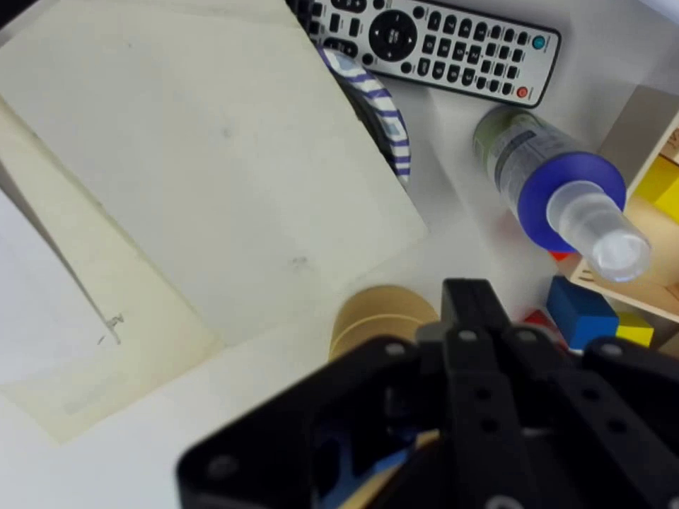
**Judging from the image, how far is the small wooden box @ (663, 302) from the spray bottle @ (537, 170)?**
20.5 cm

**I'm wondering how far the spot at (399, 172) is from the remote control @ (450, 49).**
8.4 cm

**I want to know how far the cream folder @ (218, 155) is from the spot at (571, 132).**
24.7 cm

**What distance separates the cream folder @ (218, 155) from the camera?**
33.6 cm

